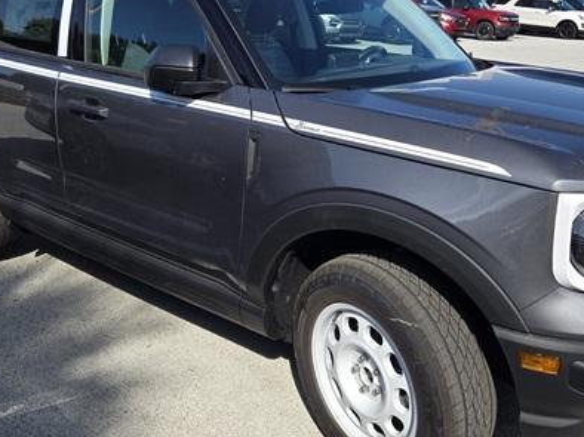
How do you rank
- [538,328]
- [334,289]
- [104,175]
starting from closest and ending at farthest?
[538,328] → [334,289] → [104,175]

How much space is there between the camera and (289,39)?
299 cm

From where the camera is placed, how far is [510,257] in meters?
2.03

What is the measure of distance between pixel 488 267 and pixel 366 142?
0.58 m

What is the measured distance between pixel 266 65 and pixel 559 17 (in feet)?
89.6

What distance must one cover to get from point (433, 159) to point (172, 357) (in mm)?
1831

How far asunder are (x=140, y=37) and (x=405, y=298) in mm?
1756

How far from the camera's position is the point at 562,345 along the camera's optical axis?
2.00 m

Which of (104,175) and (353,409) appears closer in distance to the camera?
(353,409)

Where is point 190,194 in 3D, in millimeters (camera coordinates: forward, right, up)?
(2899, -419, 101)

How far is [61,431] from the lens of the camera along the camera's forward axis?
289 cm

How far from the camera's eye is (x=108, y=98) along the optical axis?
316cm

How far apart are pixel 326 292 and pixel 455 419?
62 cm

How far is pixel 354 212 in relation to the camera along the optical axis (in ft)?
7.63

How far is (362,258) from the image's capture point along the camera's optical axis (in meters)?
2.45

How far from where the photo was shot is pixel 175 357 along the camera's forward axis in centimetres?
342

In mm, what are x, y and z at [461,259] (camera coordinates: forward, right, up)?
(2107, 522, -127)

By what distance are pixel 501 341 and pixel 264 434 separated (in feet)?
3.90

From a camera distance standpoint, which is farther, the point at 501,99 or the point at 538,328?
the point at 501,99

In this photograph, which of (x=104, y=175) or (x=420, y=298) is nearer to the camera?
(x=420, y=298)

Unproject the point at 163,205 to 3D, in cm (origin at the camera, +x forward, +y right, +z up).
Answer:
(304, -55, 6)

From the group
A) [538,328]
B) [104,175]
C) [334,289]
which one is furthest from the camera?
[104,175]

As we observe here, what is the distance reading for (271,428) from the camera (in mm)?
2914
